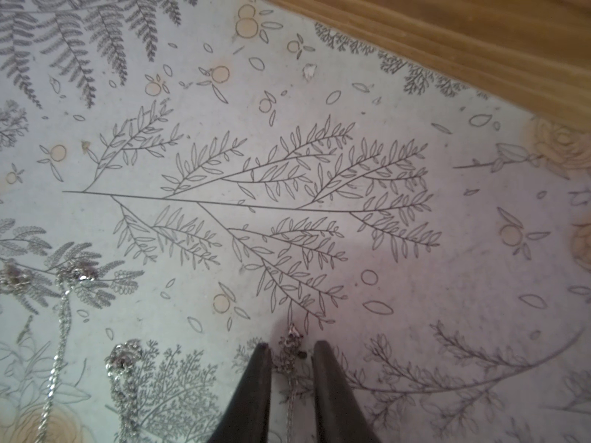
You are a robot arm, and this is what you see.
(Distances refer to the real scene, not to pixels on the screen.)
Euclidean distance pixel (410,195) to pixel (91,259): 144 millimeters.
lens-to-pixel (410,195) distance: 102 millimeters.
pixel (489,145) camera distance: 101 millimeters.
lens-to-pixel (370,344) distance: 99 millimeters.
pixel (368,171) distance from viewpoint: 105 millimeters.
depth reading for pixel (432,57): 103 millimeters.
